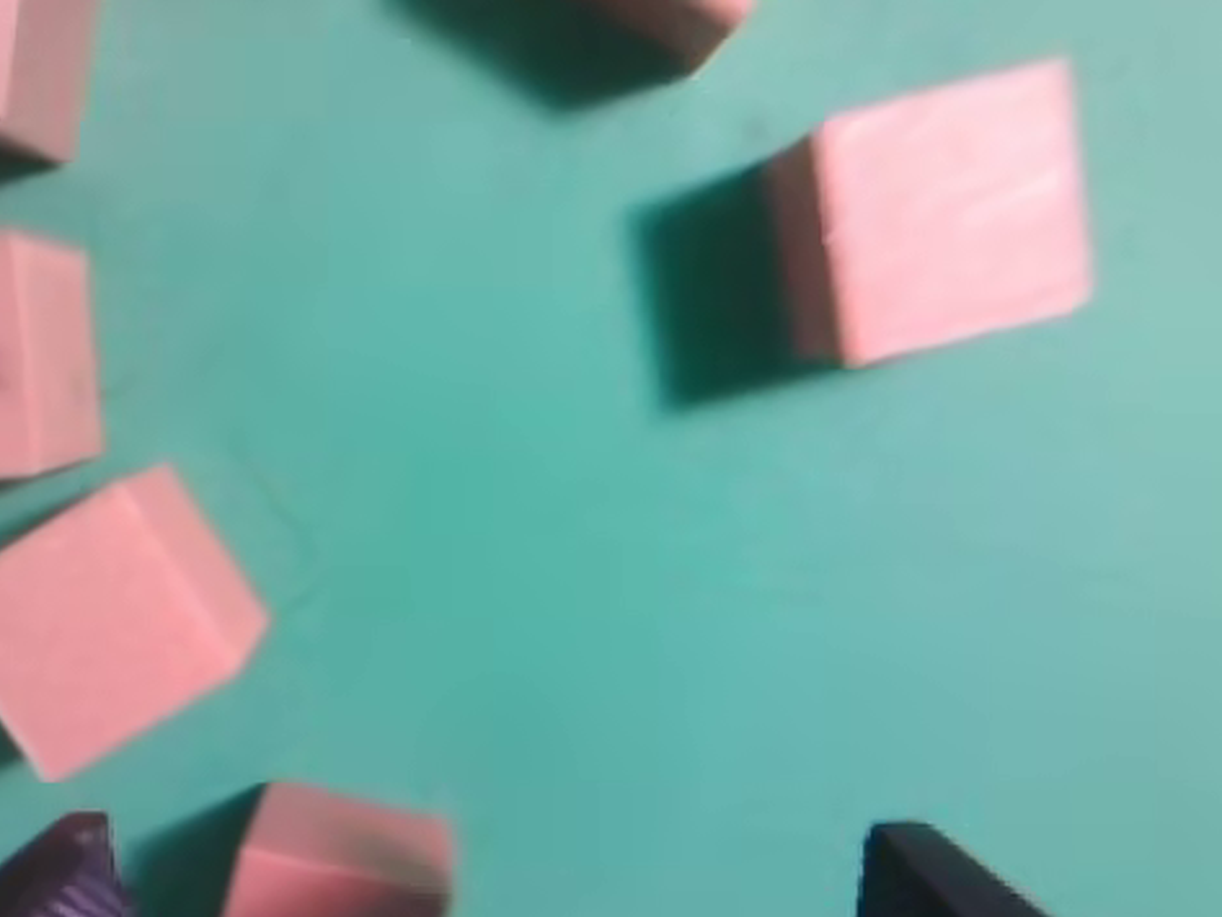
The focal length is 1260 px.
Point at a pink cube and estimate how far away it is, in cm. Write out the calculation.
Pixel: (117, 613)
Edges: (42, 524), (161, 718)
Size in the image = √((161 − 42)² + (718 − 524)²) = 228 px
Actual size ≈ 3.0 cm
Depth = focal length × actual size / size in the image = 1260 × 3.0 / 228 = 16.6 cm
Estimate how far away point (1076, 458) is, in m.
0.199
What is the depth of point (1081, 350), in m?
0.196
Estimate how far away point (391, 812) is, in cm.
20.0
